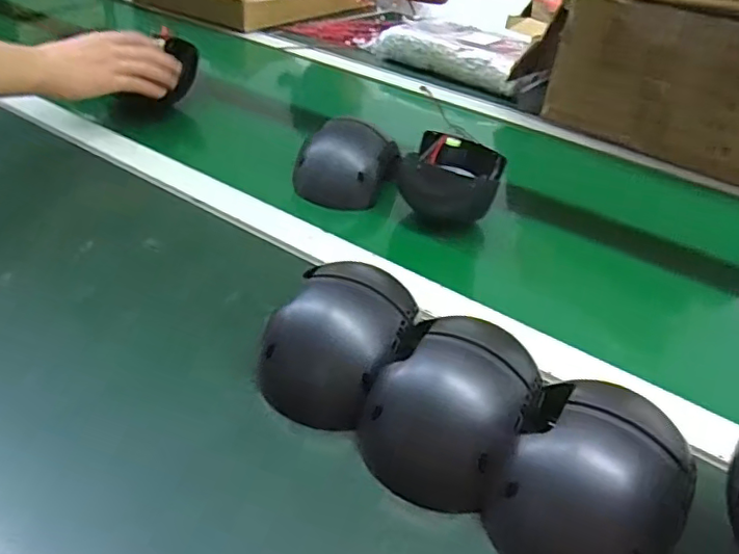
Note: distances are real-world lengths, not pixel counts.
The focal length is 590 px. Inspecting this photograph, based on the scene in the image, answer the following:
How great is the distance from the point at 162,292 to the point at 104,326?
0.052 meters

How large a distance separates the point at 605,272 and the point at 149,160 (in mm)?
658

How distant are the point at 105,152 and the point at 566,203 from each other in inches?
24.93

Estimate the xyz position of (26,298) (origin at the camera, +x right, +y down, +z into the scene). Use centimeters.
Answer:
(-26.5, 1.7, 45.7)

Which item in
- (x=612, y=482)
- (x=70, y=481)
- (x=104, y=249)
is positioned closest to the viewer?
(x=612, y=482)

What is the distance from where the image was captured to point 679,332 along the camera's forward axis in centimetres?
84.8

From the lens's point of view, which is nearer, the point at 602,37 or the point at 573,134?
the point at 602,37

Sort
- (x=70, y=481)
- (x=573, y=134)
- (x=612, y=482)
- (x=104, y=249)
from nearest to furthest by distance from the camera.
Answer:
(x=612, y=482) < (x=70, y=481) < (x=104, y=249) < (x=573, y=134)

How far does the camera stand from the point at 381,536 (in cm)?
33.2

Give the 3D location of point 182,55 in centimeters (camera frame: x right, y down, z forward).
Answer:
(-24.1, -28.6, 76.1)

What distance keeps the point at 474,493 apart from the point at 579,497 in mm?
56

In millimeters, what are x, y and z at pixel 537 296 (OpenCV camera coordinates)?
(273, 32, 964)

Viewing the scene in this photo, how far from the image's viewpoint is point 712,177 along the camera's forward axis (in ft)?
2.406

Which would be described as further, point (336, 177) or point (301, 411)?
point (336, 177)

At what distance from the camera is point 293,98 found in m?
1.471

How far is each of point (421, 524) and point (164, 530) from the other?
14.5cm

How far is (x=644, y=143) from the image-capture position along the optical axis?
0.761 metres

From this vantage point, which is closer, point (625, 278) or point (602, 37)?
point (602, 37)

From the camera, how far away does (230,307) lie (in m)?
0.464

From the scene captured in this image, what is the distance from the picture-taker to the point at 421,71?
956 mm

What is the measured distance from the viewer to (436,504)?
1.100 ft

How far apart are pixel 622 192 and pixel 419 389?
24.39 inches

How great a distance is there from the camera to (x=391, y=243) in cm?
61.4
